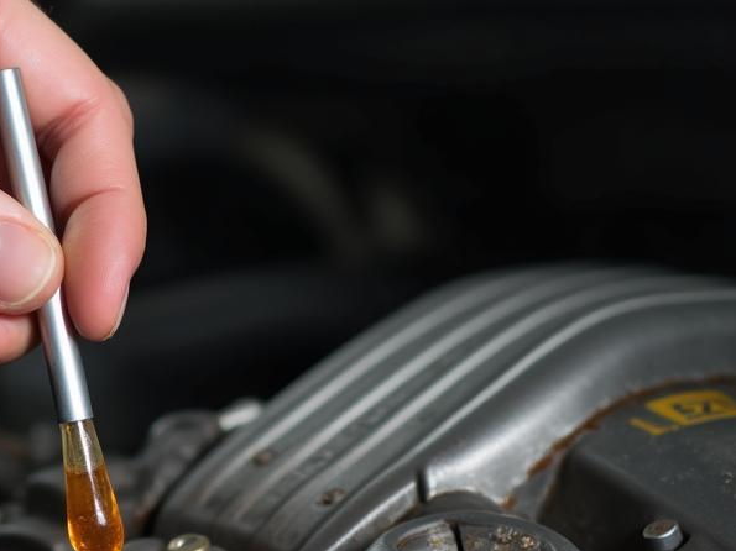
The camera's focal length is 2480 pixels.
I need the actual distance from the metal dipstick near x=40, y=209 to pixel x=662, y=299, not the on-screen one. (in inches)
6.4
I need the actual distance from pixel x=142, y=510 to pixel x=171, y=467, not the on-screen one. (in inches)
0.6
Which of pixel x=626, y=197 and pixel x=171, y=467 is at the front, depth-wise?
pixel x=171, y=467
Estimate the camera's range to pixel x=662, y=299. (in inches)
25.2
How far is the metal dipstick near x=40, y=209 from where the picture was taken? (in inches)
24.3
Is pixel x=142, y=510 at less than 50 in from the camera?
yes
